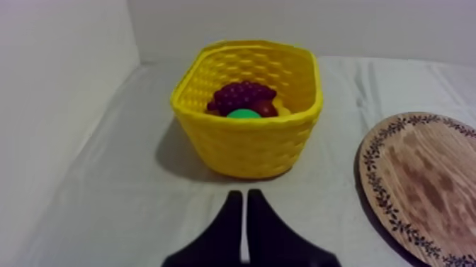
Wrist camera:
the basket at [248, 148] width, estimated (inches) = 7
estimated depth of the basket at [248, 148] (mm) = 319
